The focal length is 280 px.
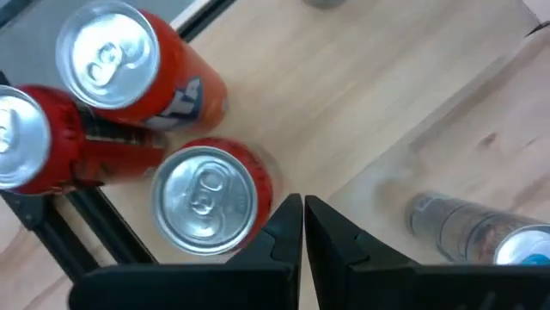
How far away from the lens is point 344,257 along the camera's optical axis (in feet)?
0.20

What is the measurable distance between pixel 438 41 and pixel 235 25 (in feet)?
0.60

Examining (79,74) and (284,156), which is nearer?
(79,74)

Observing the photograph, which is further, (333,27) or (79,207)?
(79,207)

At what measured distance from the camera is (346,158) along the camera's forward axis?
25.1 cm

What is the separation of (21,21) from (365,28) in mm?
1613

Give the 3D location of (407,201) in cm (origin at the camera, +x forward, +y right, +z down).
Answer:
(29.0, 13.6, 4.5)

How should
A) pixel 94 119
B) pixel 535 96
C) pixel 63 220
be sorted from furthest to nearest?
pixel 63 220 → pixel 535 96 → pixel 94 119

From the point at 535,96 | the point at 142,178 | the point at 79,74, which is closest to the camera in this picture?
the point at 79,74

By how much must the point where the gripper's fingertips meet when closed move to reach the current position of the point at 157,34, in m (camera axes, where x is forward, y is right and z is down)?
(0.030, -0.071, -0.081)

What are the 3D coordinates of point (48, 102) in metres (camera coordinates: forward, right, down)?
(0.147, -0.122, -0.030)

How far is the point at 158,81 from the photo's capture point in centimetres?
14.2

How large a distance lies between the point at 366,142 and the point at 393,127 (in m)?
0.03

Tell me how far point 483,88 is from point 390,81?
11.7cm

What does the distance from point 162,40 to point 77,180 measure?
9.7cm

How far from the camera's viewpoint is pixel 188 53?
165mm

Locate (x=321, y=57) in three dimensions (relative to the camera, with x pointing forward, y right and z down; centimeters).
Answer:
(25.1, 4.0, -9.1)

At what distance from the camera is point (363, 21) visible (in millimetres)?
248

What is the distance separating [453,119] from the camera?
0.939 ft

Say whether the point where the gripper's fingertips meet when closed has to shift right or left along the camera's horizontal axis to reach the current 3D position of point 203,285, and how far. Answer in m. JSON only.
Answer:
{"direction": "left", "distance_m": 0.019}

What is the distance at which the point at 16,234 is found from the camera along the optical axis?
0.32 m

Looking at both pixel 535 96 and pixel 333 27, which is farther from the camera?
pixel 535 96

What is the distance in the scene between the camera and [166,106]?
155mm

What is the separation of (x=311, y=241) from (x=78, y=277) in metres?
0.32

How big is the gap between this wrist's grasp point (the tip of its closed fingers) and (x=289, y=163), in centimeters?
14.6

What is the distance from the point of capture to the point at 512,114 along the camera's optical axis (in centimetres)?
28.2

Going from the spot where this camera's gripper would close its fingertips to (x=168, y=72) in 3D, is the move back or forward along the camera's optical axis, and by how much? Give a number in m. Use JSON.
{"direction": "forward", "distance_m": 0.035}
